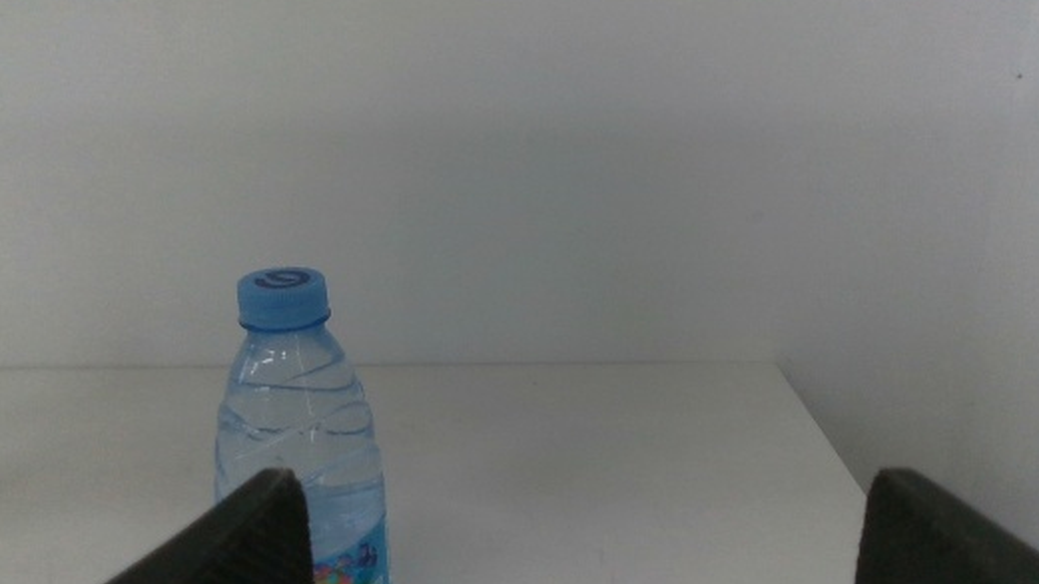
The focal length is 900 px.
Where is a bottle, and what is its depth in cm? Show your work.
Position in the image: (296, 423)
Endpoints: (216, 467), (379, 457)
Apparent span = √((379 − 216)² + (467 − 457)²) = 163 px
Actual span ≈ 6.0 cm
Depth = focal length × actual span / apparent span = 900 × 6.0 / 163 = 33.1 cm
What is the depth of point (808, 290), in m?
0.642
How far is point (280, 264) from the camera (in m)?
0.618
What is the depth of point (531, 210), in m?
0.612
